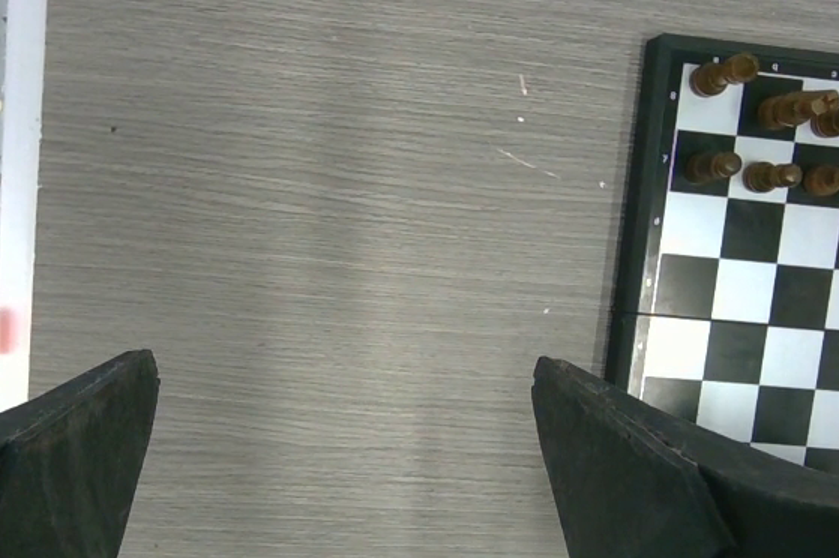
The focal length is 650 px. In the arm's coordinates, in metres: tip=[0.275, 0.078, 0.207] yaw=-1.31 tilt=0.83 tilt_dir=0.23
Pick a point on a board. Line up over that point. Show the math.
Board: at (802, 314)
Where the gripper would land: (331, 304)
Offset right in the picture: about 0.249 m
Offset up in the picture: about -0.003 m
Picture right, in the arm's axes = (cos(yaw), sin(yaw)) = (cos(-1.31), sin(-1.31)) = (0.258, -0.966)
Picture up, in the arm's axes = (-sin(yaw), cos(yaw)) = (0.966, 0.258)
Move = offset right * picture right + offset up * picture up = 0.249 * (0.258, -0.966) + (-0.003) * (0.966, 0.258) = (0.061, -0.241) m
New position = tip + move = (0.275, 0.078) + (0.061, -0.241) = (0.336, -0.163) m
Length of the move = sqrt(0.061^2 + (-0.241)^2) = 0.249 m
Already lined up (within 0.02 m)? 0.249 >= 0.02, so no
